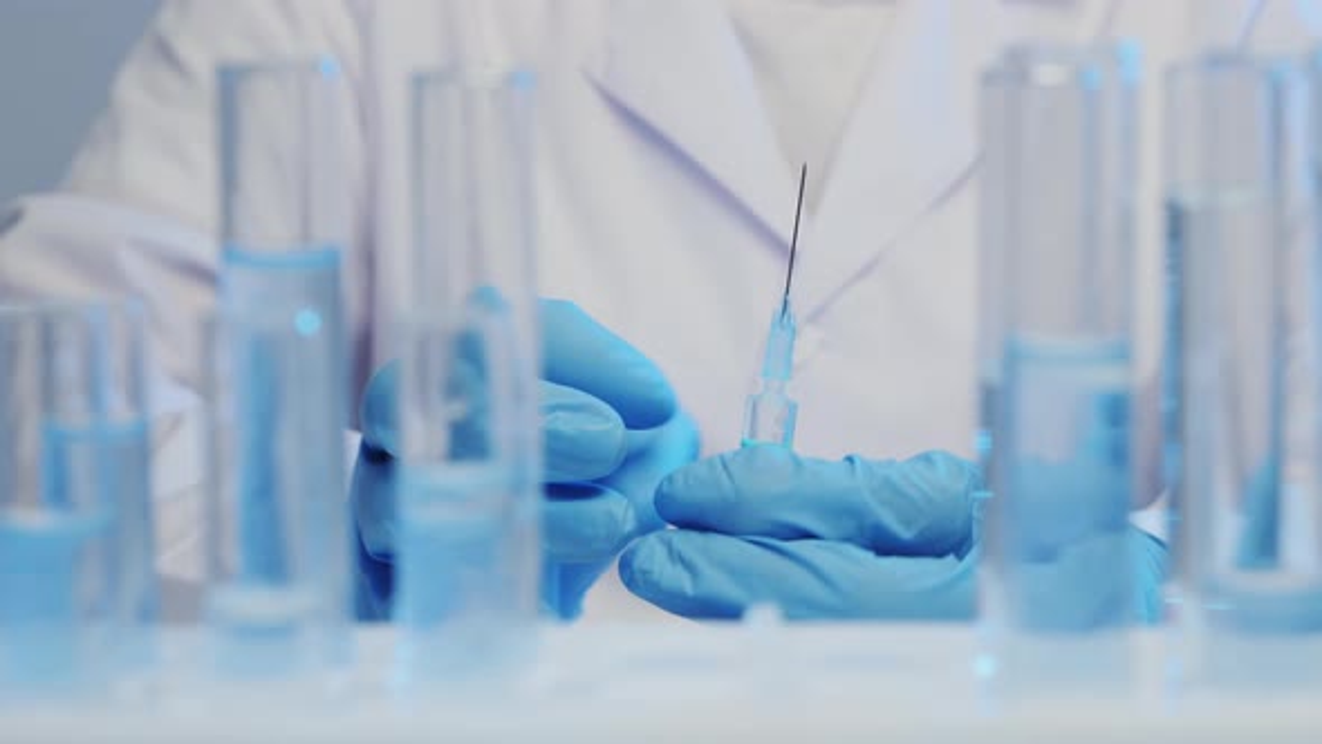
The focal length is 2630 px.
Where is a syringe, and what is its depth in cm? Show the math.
Position in the image: (778, 361)
Endpoints: (765, 442), (805, 164)
Span in the image = √((805 − 765)² + (442 − 164)²) = 281 px
True span ≈ 7.7 cm
Distance = focal length × true span ÷ span in the image = 2630 × 7.7 ÷ 281 = 72.1 cm
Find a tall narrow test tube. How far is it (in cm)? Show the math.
Position in the image: (1056, 364)
Endpoints: (1056, 686), (1060, 50)
Span in the image = √((1060 − 1056)² + (686 − 50)²) = 636 px
True span ≈ 9.7 cm
Distance = focal length × true span ÷ span in the image = 2630 × 9.7 ÷ 636 = 40.1 cm
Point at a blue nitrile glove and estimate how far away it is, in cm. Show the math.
Position in the image: (823, 541)
Endpoints: (626, 550), (1164, 550)
Span in the image = 1164 − 626 = 538 px
True span ≈ 13.0 cm
Distance = focal length × true span ÷ span in the image = 2630 × 13.0 ÷ 538 = 63.6 cm
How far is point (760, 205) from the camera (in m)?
0.835
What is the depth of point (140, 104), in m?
0.875
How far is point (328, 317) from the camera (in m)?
0.403
